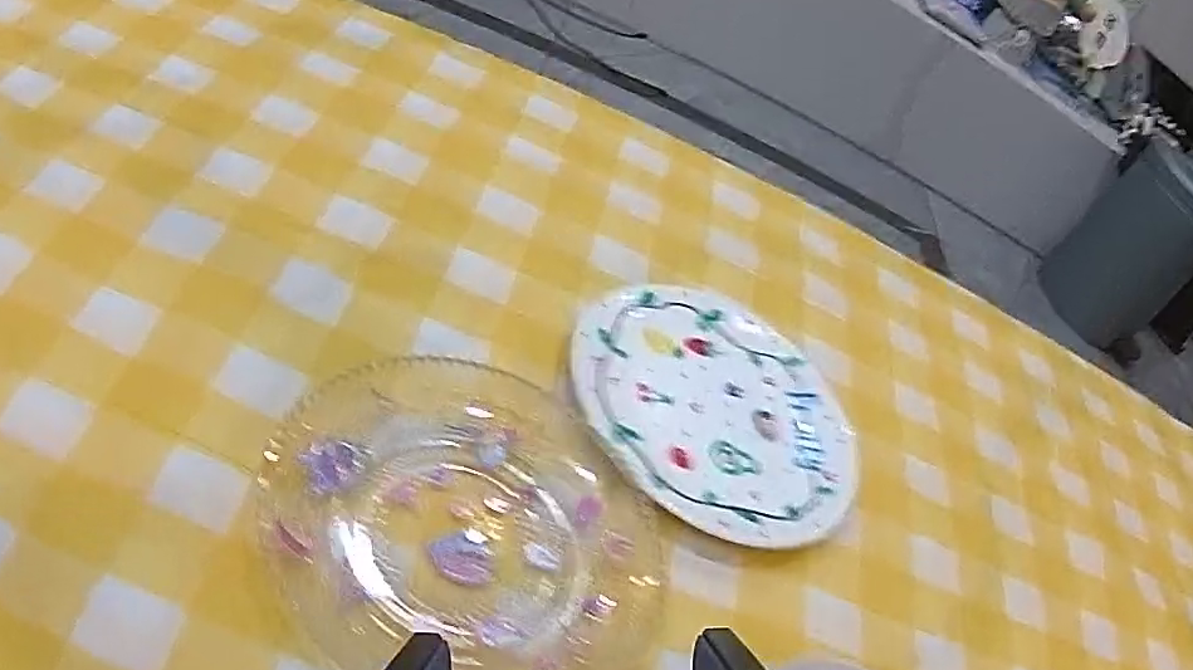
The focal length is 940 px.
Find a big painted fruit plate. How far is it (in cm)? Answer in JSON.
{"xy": [703, 404], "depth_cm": 40.4}
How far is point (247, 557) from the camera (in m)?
0.280
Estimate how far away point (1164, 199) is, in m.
1.393
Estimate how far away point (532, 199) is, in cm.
45.7
